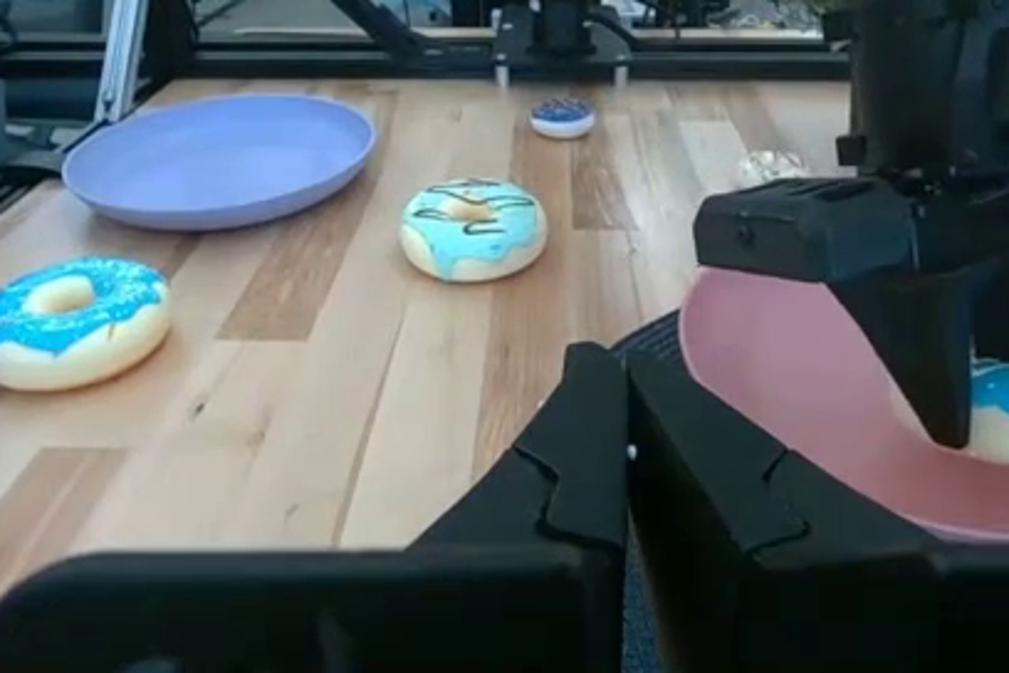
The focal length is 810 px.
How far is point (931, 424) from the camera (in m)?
0.254
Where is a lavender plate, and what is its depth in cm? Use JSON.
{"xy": [226, 162], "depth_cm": 55.3}
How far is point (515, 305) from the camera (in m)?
0.407
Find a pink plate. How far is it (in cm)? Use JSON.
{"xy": [780, 355], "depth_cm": 35.4}
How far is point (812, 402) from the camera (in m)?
0.328
